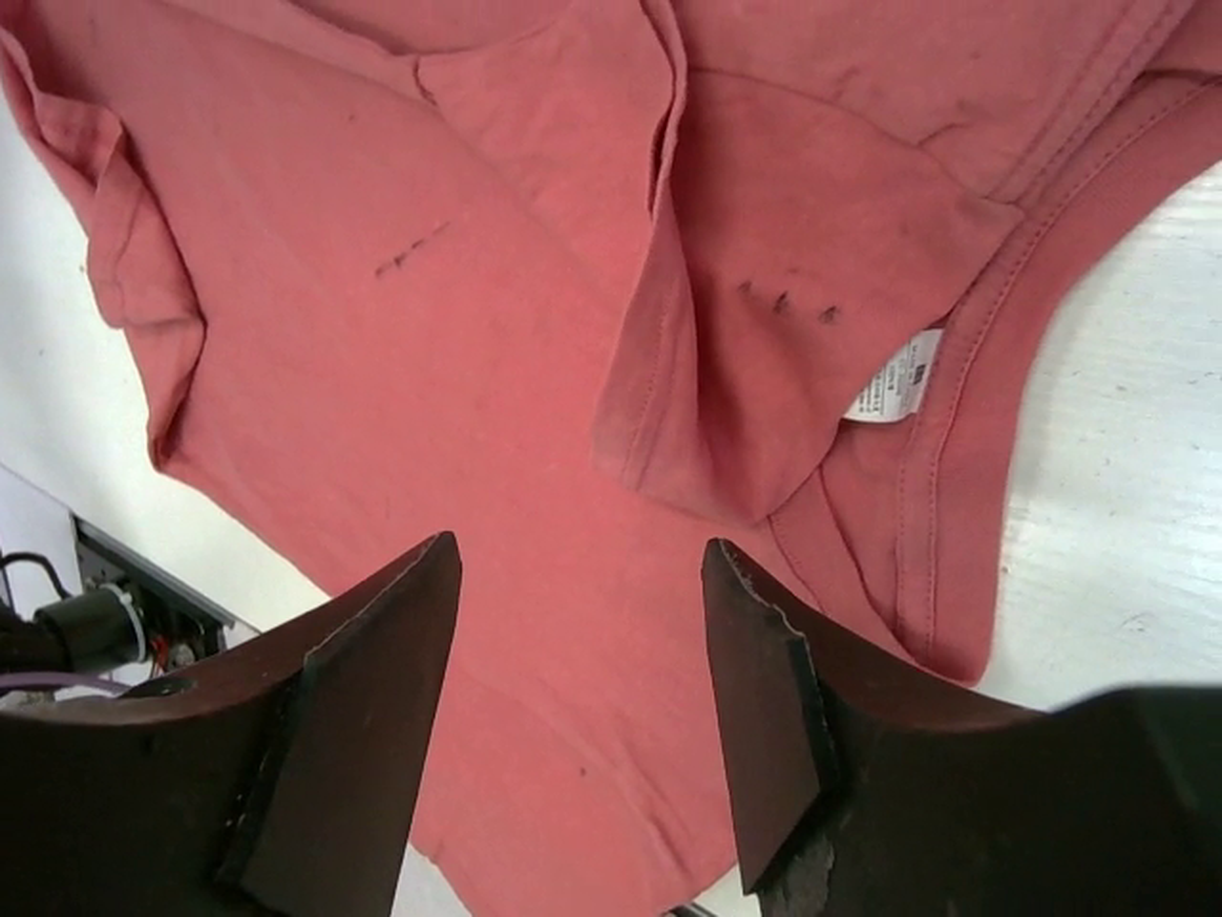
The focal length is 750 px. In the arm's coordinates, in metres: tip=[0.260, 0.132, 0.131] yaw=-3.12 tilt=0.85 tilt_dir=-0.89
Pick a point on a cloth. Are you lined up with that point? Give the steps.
Cloth: pixel (409, 243)
Going straight down, the gripper lands at: (795, 452)
Gap right in the image ≈ -0.175 m
Gap up in the image ≈ 0.068 m
Image right, in the arm's axes = (cos(yaw), sin(yaw)) = (cos(-3.12), sin(-3.12)) = (-1.000, -0.022)
Image up, in the arm's axes = (-sin(yaw), cos(yaw)) = (0.022, -1.000)
Move = gap right × image right + gap up × image up = -0.175 × (-1.000, -0.022) + 0.068 × (0.022, -1.000) = (0.176, -0.064) m
Target = tip + move = (0.260, 0.132) + (0.176, -0.064) = (0.436, 0.068) m
Length of the move = √(0.176² + (-0.064)²) = 0.187 m
Lined up (within 0.02 m)? 0.187 ≥ 0.02, so no
